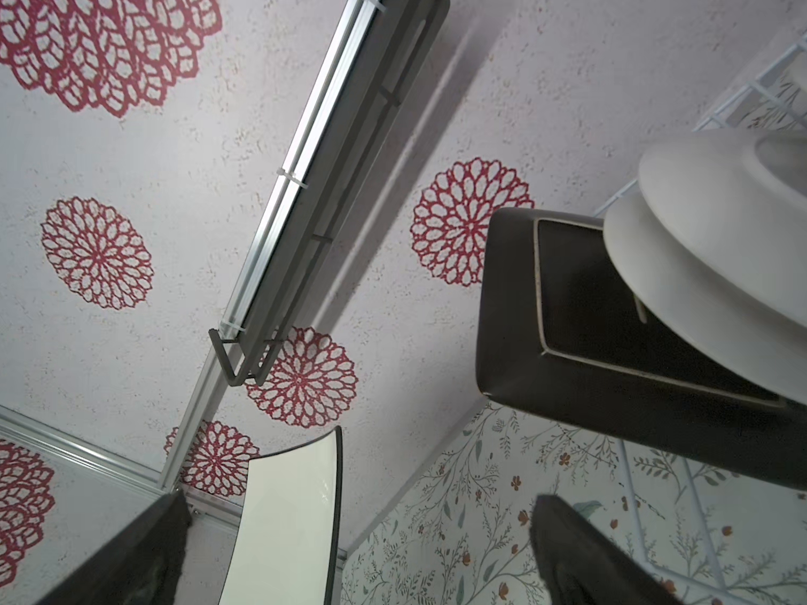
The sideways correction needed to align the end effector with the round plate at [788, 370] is 21.3 centimetres right.
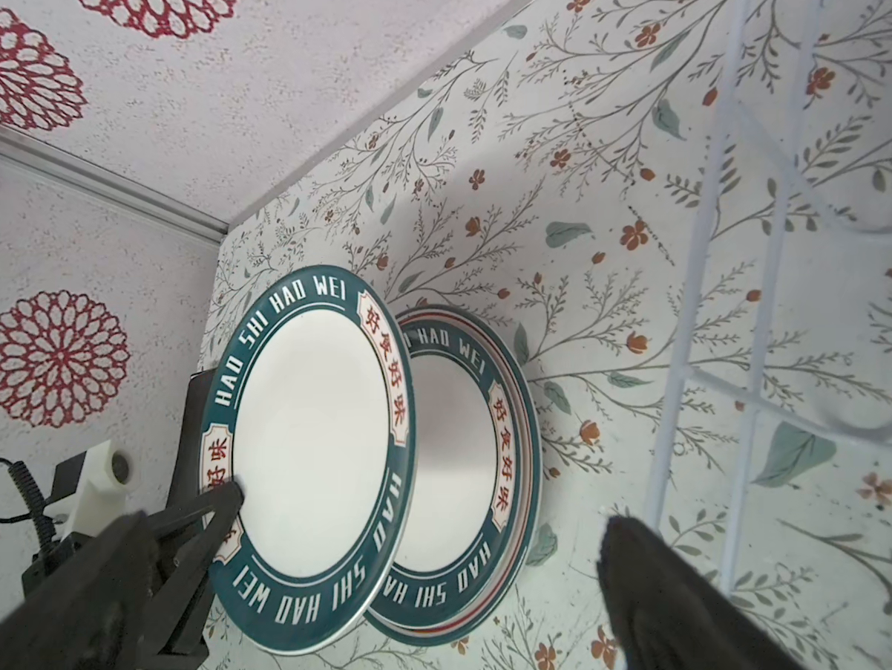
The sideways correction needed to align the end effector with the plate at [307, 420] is 3.9 centimetres left.
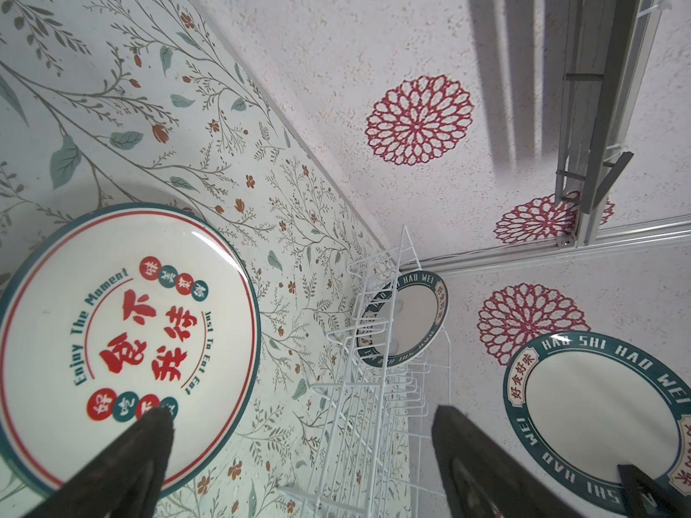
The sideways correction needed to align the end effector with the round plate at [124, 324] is 13.3 centimetres left.
